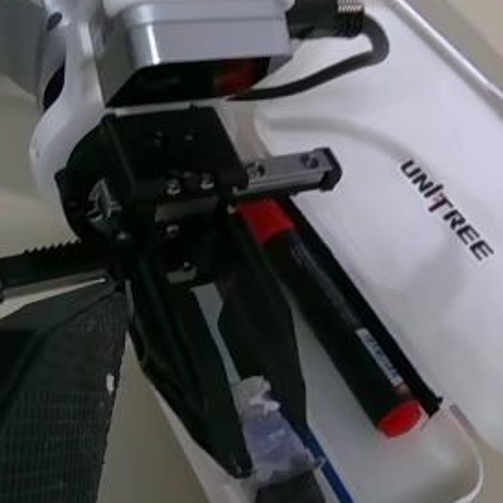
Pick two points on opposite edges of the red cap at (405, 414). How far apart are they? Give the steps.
True size ≈ 1.6 cm
Edges: (385, 435), (418, 402)
Size in pixels = sqrt((418 - 385)^2 + (435 - 402)^2) = 47 px
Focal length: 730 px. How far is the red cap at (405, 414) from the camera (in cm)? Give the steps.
Depth = focal length * true size / size in pixels = 730 * 1.6 / 47 = 24.9 cm
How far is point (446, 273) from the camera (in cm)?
28.1
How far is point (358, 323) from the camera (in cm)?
27.4
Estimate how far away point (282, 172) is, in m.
0.230
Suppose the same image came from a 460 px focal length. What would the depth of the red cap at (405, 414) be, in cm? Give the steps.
Depth = focal length * true size / size in pixels = 460 * 1.6 / 47 = 15.7 cm
